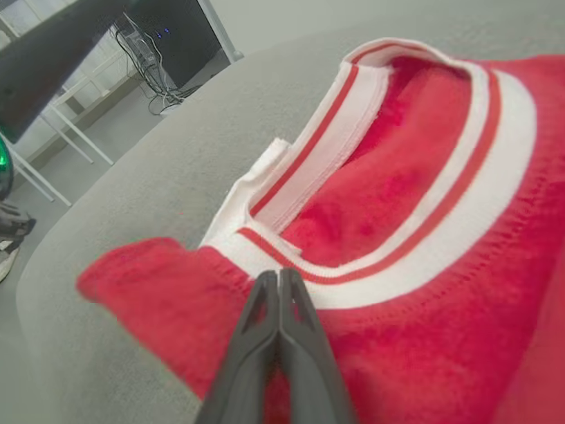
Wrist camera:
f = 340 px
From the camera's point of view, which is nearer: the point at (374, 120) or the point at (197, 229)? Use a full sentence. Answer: The nearer to the camera, of the point at (374, 120) and the point at (197, 229), is the point at (374, 120).
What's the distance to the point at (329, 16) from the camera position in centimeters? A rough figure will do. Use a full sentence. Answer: From the viewpoint of this photo, the point at (329, 16) is 80 cm away.
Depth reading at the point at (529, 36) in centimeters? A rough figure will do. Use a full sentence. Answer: Measured from the camera, the point at (529, 36) is 22 cm away.
